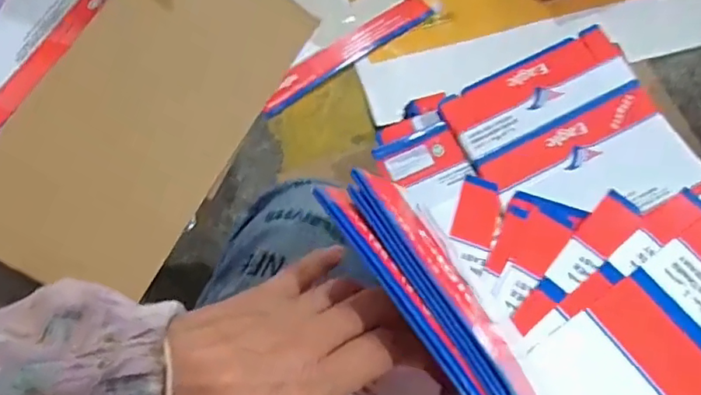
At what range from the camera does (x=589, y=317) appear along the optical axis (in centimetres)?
33.1

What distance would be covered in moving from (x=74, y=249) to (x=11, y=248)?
0.051 m

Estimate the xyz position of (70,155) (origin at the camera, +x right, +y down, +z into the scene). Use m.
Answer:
(-0.260, -0.039, 0.507)

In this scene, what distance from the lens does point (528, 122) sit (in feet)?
2.299

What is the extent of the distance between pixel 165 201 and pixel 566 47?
527 millimetres

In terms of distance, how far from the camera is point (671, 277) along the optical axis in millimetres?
353

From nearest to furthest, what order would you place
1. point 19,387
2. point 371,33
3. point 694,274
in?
1. point 19,387
2. point 694,274
3. point 371,33

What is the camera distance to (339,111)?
0.911m

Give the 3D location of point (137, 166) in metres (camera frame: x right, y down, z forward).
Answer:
(-0.210, -0.031, 0.544)

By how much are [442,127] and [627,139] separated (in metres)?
0.222

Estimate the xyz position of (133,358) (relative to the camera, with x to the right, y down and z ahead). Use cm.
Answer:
(-8.4, 6.2, 21.2)

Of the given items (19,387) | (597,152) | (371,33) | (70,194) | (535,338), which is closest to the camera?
(19,387)

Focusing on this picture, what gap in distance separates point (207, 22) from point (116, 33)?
0.087 metres

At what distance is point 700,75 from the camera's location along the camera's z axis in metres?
0.873

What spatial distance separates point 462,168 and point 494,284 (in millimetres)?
355

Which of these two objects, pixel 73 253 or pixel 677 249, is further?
pixel 73 253

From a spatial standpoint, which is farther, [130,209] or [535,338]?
[130,209]

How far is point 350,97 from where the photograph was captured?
915mm

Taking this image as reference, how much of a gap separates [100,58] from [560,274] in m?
0.441

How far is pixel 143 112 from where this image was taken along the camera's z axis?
0.541 metres

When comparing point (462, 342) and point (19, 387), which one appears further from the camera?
point (462, 342)

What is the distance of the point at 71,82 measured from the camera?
507 millimetres

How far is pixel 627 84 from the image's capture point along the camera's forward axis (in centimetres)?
70.4
